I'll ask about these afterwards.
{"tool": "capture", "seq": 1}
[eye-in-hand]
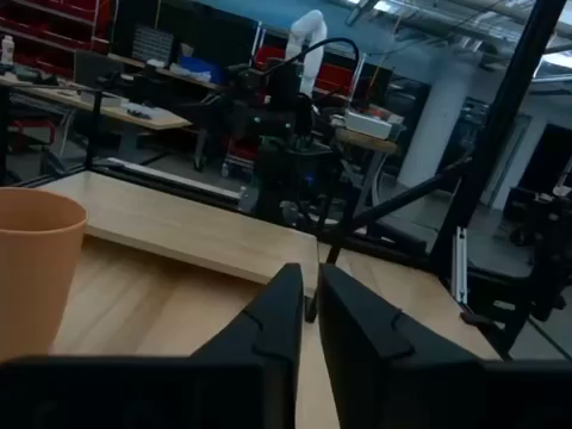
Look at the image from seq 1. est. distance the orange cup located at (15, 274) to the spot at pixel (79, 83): 2.7 meters.
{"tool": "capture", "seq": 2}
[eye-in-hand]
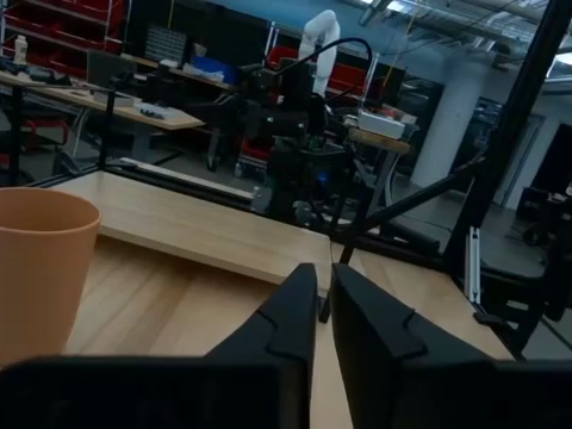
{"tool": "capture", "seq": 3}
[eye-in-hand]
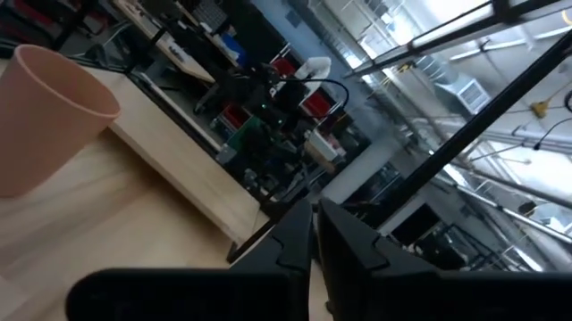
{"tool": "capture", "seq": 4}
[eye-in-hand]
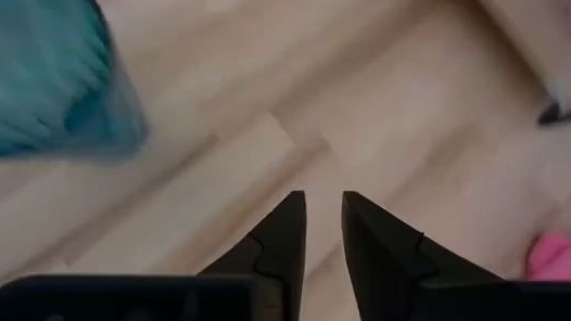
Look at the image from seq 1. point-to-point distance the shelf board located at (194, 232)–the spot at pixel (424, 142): 4.4 meters.
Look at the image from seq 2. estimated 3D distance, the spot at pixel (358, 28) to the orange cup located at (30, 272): 4.9 meters.
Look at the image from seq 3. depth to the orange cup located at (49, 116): 0.2 meters.
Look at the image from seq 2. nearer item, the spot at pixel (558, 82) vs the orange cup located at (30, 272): The orange cup located at (30, 272).
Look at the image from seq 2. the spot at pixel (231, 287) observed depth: 0.5 meters.
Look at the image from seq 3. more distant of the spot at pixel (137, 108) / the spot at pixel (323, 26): The spot at pixel (323, 26).
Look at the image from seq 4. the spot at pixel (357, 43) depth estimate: 0.3 meters.
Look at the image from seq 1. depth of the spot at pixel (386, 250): 0.8 meters.
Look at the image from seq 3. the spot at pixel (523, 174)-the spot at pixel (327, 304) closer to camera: The spot at pixel (327, 304).
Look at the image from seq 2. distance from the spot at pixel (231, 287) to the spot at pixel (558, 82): 5.1 meters.
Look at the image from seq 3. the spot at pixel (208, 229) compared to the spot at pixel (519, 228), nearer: The spot at pixel (208, 229).
